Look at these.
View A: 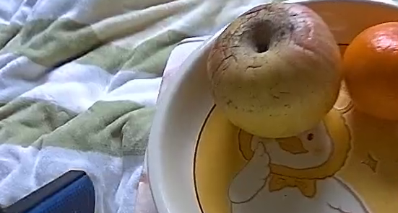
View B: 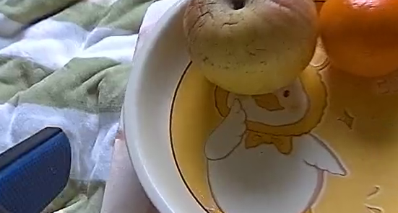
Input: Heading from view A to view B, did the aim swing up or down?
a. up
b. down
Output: b
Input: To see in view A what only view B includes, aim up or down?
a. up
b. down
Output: b
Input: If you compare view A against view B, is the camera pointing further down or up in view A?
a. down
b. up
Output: b
